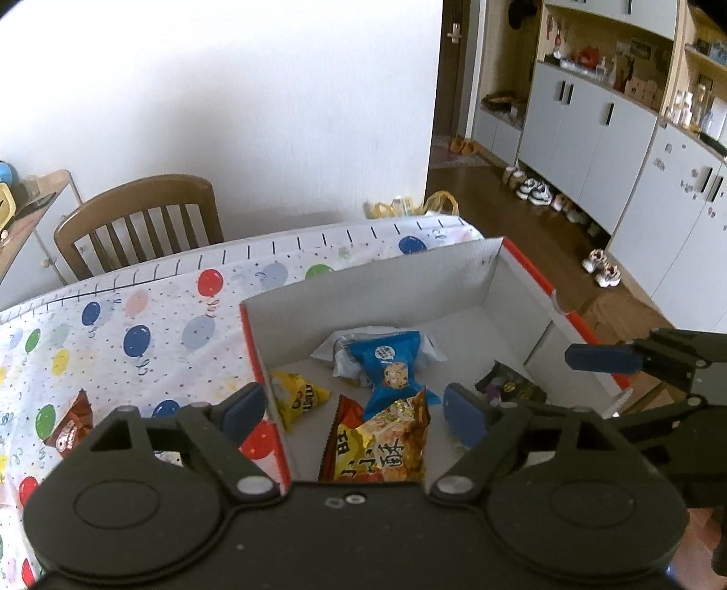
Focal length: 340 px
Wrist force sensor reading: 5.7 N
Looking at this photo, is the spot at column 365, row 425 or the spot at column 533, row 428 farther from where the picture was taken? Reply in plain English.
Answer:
The spot at column 365, row 425 is further.
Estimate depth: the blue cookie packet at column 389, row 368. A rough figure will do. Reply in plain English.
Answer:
284 millimeters, roughly.
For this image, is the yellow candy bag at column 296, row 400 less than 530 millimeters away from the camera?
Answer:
yes
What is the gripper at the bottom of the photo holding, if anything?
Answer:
Nothing
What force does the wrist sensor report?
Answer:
The wrist sensor reports a force of 5.7 N.
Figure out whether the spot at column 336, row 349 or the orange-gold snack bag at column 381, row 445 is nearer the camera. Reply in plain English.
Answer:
The closer one is the orange-gold snack bag.
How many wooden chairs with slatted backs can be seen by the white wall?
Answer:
One
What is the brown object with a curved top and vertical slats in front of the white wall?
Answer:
A wooden chair
